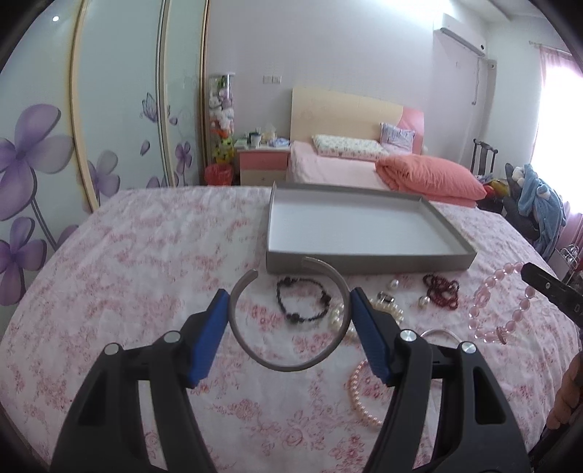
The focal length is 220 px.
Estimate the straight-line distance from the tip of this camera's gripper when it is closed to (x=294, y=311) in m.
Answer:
0.101

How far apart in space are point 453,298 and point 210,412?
0.306m

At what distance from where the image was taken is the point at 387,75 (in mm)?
1721

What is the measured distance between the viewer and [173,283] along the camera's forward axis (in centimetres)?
23.8

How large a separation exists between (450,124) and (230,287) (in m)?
3.081

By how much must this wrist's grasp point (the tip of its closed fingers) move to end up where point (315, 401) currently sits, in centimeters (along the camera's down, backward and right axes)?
(9.9, -1.5, 2.1)

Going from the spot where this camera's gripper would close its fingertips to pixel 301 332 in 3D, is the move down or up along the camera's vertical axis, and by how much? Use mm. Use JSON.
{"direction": "down", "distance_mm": 57}

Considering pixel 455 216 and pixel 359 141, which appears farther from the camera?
pixel 359 141

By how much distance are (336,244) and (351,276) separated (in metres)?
0.064

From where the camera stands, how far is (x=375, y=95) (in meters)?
1.862

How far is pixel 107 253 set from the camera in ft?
0.868

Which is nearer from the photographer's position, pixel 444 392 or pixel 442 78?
pixel 444 392

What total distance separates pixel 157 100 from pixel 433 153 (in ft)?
9.522

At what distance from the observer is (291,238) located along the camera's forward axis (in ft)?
1.064

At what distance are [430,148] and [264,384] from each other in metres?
2.942

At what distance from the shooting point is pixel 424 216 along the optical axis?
411 mm

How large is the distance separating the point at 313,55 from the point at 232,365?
238.2cm

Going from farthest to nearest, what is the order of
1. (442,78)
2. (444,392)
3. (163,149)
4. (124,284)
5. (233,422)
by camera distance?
(442,78)
(163,149)
(124,284)
(233,422)
(444,392)

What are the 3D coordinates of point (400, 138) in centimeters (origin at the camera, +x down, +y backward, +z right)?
(-101.7, -193.2, 112.0)

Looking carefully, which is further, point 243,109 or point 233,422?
point 243,109

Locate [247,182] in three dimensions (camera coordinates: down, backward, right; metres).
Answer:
(-0.513, -2.007, -0.402)

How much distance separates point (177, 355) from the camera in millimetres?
64

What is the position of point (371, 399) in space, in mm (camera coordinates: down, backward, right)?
(138, -145, 69)

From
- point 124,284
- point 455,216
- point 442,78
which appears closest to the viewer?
point 124,284

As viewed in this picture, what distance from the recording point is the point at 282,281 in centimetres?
25.0

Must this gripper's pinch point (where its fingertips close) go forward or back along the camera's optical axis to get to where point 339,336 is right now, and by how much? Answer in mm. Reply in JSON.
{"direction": "back", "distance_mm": 18}

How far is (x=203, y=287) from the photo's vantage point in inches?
9.37
